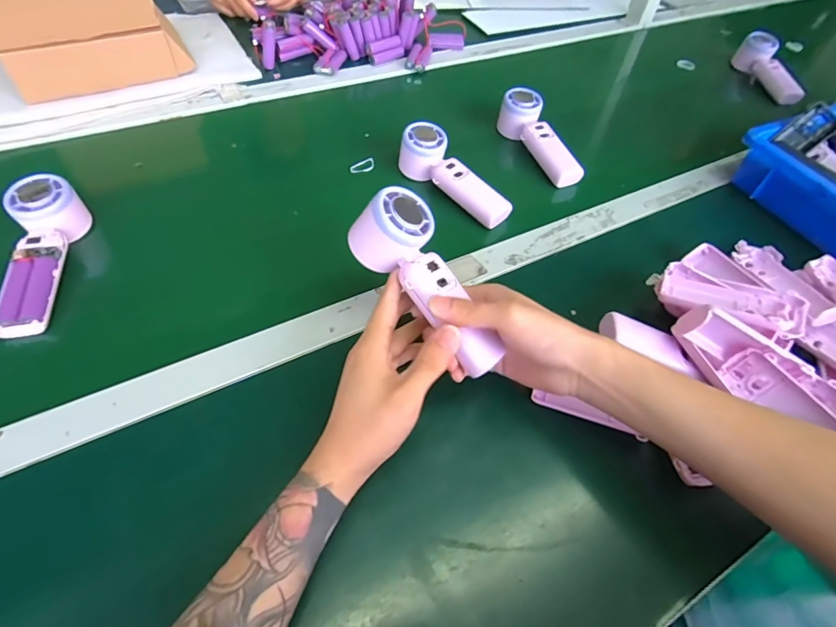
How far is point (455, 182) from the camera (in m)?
0.534
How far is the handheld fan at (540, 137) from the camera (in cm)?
62.7
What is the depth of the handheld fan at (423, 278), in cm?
37.5
